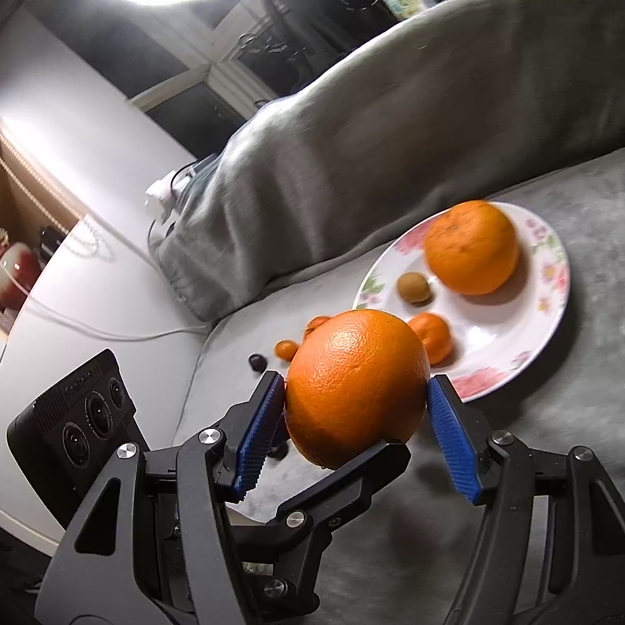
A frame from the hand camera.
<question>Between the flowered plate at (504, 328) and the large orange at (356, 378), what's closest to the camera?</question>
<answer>The large orange.</answer>
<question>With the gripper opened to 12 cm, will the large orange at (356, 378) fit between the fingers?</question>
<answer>Yes.</answer>
